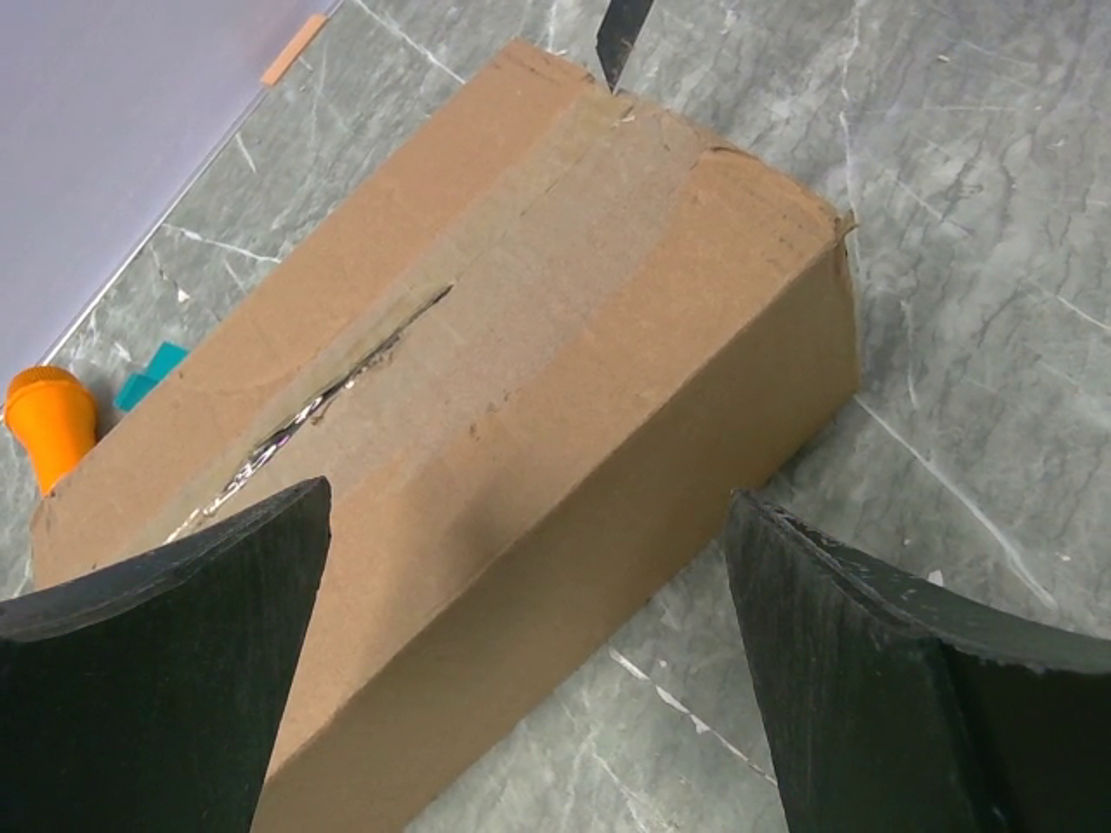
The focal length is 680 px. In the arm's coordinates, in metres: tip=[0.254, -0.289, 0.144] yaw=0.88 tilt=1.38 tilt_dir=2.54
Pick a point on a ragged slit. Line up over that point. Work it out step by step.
Ragged slit: at (315, 408)
Where the gripper would land: (673, 617)
Offset right in the image ~ -0.088 m
Offset up in the image ~ 0.051 m
Image right, in the arm's axes = (cos(yaw), sin(yaw)) = (cos(0.88), sin(0.88)) = (0.637, 0.771)
Image up, in the arm's axes = (-sin(yaw), cos(yaw)) = (-0.771, 0.637)
Move = offset right * image right + offset up * image up = -0.088 * (0.637, 0.771) + 0.051 * (-0.771, 0.637) = (-0.095, -0.035) m
Target = tip + move = (0.254, -0.289) + (-0.095, -0.035) = (0.159, -0.324) m
Length of the move = sqrt((-0.095)**2 + (-0.035)**2) = 0.101 m
Lined up before moving (within 0.02 m)? 0.101 >= 0.02, so no
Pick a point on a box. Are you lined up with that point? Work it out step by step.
Box: at (565, 328)
Where the gripper would land: (673, 617)
Offset right in the image ~ 0.000 m
Offset up in the image ~ 0.060 m
Image right, in the arm's axes = (cos(yaw), sin(yaw)) = (cos(0.88), sin(0.88)) = (0.637, 0.771)
Image up, in the arm's axes = (-sin(yaw), cos(yaw)) = (-0.771, 0.637)
Move = offset right * image right + offset up * image up = 0.000 * (0.637, 0.771) + 0.060 * (-0.771, 0.637) = (-0.046, 0.038) m
Target = tip + move = (0.254, -0.289) + (-0.046, 0.038) = (0.208, -0.251) m
Length of the move = sqrt((-0.046)**2 + 0.038**2) = 0.060 m
Lined up (within 0.02 m)? 0.060 >= 0.02, so no
